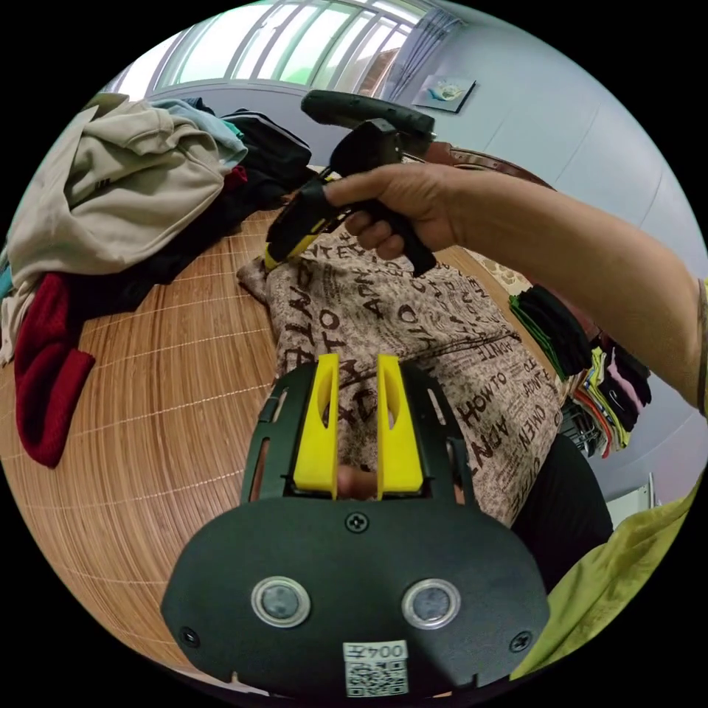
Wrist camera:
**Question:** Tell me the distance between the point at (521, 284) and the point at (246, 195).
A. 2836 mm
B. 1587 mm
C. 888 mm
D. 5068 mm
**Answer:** B. 1587 mm

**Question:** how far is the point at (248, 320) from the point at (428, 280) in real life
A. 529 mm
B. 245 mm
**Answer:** A. 529 mm

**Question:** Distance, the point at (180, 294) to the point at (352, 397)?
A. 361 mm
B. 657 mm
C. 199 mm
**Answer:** A. 361 mm

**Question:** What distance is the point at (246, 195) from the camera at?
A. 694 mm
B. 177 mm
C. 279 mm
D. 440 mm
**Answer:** D. 440 mm

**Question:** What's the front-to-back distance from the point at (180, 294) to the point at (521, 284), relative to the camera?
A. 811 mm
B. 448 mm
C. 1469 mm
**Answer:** A. 811 mm

